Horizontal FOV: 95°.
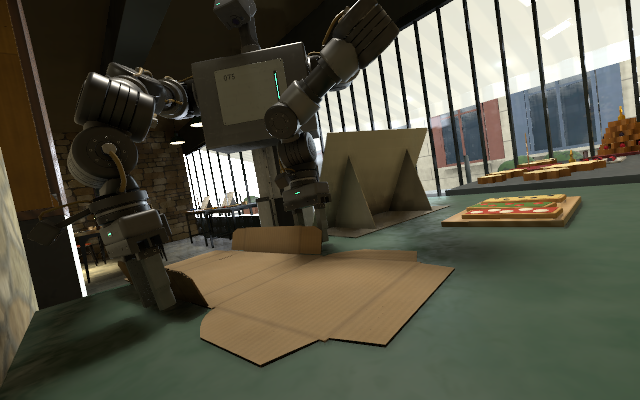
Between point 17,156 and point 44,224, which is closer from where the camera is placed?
point 44,224

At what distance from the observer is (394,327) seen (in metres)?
0.279

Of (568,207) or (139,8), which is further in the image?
(139,8)

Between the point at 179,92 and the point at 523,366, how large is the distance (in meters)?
0.944

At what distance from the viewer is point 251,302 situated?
1.321 feet

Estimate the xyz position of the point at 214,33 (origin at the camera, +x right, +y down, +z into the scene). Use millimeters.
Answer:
(-1267, -1999, 3539)

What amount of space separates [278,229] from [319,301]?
0.342 meters

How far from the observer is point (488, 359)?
219 mm

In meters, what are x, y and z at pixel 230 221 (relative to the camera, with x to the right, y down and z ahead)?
(-1.907, 0.458, 6.281)

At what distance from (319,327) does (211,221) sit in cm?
719.4

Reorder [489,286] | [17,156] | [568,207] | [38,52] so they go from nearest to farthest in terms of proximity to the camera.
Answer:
[489,286] < [568,207] < [17,156] < [38,52]

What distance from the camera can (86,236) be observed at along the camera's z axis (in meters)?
4.367

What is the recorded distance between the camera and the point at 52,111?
5.116m

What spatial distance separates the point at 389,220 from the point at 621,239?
1.642ft

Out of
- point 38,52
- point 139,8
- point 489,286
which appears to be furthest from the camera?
point 38,52

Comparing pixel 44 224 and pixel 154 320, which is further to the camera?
pixel 154 320

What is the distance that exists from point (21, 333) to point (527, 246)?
98.4 centimetres

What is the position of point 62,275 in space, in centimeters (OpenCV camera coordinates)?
(-98.5, 28.9, 112.8)

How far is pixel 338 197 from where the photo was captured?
0.863 metres

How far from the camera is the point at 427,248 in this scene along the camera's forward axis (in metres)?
0.528

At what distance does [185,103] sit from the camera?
0.885 m

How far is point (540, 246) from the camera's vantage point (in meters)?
0.441

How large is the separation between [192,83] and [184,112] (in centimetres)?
10.2
